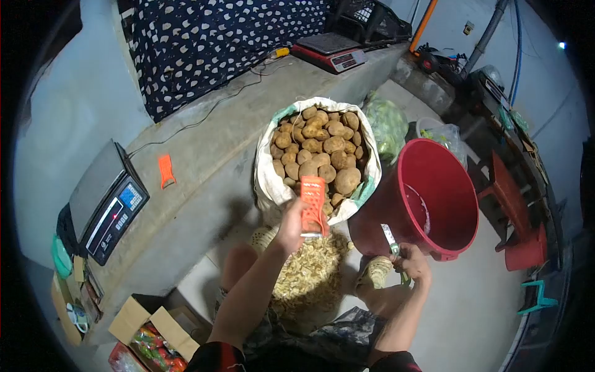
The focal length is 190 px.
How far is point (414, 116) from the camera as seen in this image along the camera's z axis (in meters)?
1.474

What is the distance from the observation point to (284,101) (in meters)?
0.689

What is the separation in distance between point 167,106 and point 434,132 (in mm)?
1694

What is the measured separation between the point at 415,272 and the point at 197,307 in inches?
36.71

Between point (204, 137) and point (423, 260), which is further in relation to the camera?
point (204, 137)

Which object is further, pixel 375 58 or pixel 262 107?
pixel 375 58

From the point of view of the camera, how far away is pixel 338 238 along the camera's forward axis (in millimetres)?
948

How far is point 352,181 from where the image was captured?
504 mm

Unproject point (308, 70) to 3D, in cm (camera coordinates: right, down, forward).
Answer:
(1.6, -58.0, 83.9)

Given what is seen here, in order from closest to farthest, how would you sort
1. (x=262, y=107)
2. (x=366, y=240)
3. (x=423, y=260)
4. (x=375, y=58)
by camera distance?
(x=423, y=260) → (x=262, y=107) → (x=366, y=240) → (x=375, y=58)

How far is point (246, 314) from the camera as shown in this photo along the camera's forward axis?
0.308m

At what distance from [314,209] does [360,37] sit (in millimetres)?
1110

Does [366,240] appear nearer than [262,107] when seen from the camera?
No

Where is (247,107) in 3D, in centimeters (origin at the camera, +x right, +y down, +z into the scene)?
(-22.3, -29.8, 66.4)

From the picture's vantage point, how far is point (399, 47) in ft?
4.557

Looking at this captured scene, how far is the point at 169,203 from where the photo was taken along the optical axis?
464mm

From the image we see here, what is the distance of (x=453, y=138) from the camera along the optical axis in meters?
1.136

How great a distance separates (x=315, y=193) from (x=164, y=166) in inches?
20.19

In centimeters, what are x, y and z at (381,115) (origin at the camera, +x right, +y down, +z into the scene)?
(47.3, -43.2, 106.0)

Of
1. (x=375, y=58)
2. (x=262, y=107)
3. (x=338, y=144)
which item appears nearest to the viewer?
(x=338, y=144)

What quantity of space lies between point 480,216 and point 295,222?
1543 millimetres

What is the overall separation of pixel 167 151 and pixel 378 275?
3.370 ft

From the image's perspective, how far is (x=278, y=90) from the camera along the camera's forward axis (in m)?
0.728
